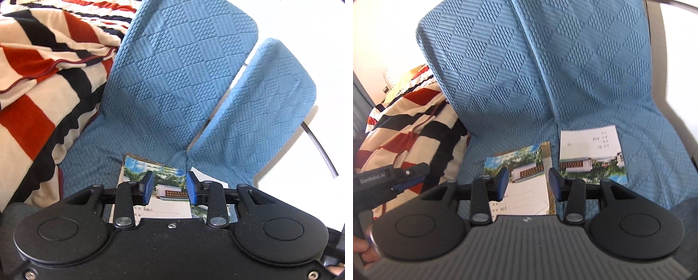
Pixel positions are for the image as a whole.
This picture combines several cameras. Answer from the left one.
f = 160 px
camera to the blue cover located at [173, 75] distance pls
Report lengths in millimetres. 462 mm
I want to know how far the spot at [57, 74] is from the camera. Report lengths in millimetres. 300 mm
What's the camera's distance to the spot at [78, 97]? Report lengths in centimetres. 35.8 cm
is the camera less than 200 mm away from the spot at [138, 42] nope
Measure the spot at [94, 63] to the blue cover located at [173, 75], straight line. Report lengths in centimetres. 25.7 cm
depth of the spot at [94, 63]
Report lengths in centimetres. 43.4 cm
